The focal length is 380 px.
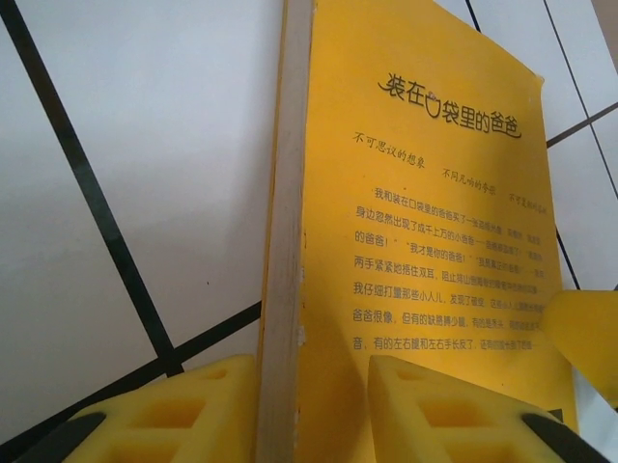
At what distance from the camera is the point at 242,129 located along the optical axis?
112 mm

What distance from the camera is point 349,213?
10.7 centimetres

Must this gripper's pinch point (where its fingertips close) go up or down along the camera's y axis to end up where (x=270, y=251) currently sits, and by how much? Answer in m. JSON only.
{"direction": "up", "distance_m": 0.029}

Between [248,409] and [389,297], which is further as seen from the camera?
[389,297]

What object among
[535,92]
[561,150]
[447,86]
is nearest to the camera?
[447,86]

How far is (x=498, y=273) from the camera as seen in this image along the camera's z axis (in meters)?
0.14

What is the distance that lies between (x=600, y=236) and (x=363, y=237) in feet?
0.68

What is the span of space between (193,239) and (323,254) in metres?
0.03

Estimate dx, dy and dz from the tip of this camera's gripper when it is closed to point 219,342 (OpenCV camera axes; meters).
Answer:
(-0.024, -0.006, 0.003)

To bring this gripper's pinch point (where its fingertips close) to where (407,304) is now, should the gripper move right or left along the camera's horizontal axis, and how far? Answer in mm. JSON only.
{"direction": "right", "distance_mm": 28}

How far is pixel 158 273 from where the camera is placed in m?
0.09

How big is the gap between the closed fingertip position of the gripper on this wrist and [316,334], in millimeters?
9

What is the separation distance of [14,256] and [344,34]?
106 millimetres

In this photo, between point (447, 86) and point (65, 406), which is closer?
point (65, 406)

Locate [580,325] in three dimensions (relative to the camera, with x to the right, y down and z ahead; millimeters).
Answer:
(80, 27, 110)

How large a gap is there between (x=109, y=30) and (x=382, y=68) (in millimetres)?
80

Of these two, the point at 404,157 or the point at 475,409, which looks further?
the point at 404,157

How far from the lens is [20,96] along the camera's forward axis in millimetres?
83

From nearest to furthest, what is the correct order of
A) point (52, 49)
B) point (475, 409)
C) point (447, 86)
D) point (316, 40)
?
1. point (475, 409)
2. point (52, 49)
3. point (316, 40)
4. point (447, 86)

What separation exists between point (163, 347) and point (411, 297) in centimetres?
7.0

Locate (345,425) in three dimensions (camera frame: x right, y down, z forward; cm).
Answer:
(0.9, 4.8, 9.4)

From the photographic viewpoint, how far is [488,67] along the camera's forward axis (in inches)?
6.40

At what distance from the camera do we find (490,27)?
0.20 metres

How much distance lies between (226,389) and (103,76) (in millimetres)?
80

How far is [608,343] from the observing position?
0.331 feet

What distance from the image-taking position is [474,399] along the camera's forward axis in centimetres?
6.9

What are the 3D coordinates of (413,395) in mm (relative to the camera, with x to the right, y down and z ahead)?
(20, 30, 70)
